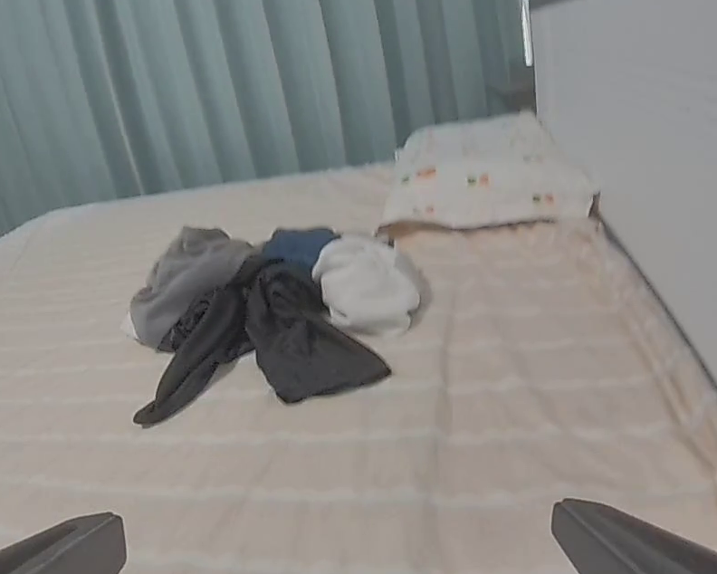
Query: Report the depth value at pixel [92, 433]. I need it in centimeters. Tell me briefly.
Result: From the viewpoint of this photo, pixel [92, 433] is 52.6 centimeters away.
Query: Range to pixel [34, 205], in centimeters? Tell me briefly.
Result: From the lens, pixel [34, 205] is about 219.4 centimeters away.
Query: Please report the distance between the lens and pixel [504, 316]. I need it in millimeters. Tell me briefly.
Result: The estimated depth of pixel [504, 316] from the camera is 627 millimeters.
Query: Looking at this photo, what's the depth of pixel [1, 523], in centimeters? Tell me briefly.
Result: Looking through the camera, pixel [1, 523] is about 40.0 centimeters away.
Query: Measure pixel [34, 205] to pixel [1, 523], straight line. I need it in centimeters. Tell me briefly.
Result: The Euclidean distance from pixel [34, 205] to pixel [1, 523] measures 236.7 centimeters.
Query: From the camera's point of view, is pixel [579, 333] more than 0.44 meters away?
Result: Yes.
